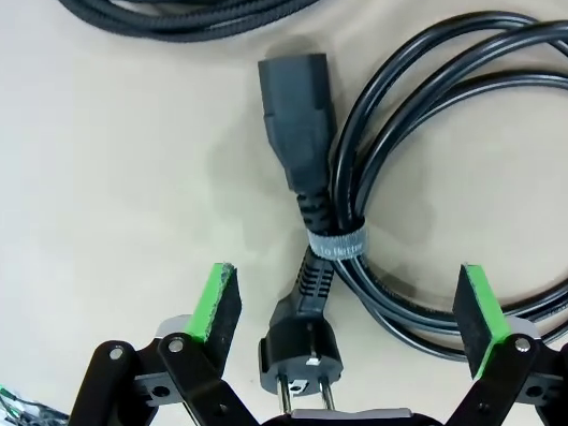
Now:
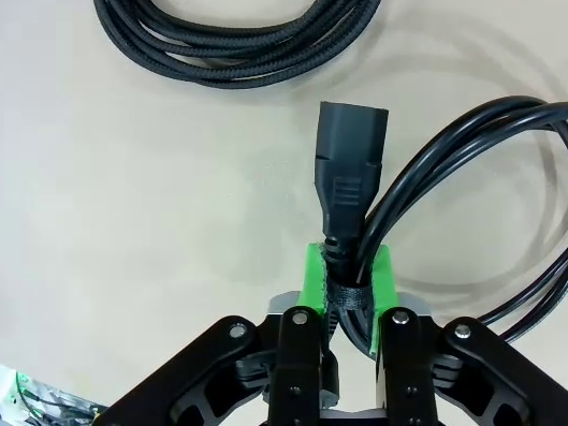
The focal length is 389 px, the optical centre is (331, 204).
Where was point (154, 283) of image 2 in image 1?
[107, 287]
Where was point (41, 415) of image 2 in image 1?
[18, 415]
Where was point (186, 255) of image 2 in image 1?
[140, 255]
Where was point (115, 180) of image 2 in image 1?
[57, 164]
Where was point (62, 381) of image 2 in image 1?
[27, 387]
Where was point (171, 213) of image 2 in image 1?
[120, 203]
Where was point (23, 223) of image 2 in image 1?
out of view
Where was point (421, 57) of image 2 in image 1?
[436, 4]
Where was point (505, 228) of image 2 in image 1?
[531, 226]
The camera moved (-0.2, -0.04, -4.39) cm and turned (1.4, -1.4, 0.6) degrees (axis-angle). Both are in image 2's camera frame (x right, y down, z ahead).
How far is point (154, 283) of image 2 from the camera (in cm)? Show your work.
Match in image 1: (107, 287)
Lens distortion: too large to triangulate
Depth ~ 22.8 cm
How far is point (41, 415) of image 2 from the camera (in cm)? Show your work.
Match in image 1: (18, 415)
Lens distortion: too large to triangulate
Depth ~ 51.6 cm
